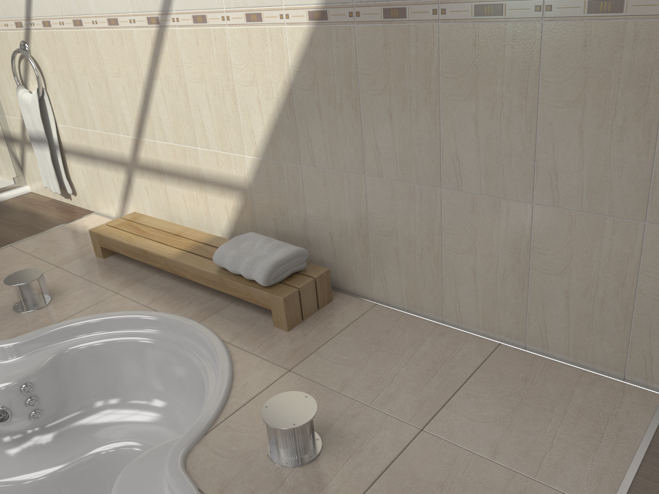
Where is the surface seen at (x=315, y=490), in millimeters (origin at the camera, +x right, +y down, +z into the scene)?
(-34, 607, 1531)

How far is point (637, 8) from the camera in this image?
4.67 feet

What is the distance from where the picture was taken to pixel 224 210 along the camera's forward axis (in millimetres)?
2746

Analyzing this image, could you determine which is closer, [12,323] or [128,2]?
[12,323]

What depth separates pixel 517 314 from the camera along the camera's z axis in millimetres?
1960

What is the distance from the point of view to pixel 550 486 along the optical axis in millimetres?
1479

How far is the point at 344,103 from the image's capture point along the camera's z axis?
2080 millimetres

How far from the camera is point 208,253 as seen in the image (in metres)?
2.55

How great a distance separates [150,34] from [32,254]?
4.18 feet

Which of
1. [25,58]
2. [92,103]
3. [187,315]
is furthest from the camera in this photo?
[25,58]

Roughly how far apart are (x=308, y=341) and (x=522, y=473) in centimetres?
86

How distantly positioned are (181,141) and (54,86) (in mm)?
1058

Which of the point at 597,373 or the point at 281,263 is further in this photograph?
the point at 281,263

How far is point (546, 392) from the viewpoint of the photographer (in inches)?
70.2

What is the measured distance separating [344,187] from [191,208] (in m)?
0.98

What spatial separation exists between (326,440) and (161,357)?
926 mm

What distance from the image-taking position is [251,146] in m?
2.47

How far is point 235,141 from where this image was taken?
2.52 meters

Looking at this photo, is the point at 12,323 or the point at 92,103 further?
the point at 92,103

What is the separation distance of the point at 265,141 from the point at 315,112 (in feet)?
1.02

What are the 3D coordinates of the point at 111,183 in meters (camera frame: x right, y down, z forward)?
(-1.18, -0.34, 3.31)

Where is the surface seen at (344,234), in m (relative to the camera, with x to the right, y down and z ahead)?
(0.06, -0.05, 2.32)

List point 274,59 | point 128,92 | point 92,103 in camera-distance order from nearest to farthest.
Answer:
point 274,59
point 128,92
point 92,103
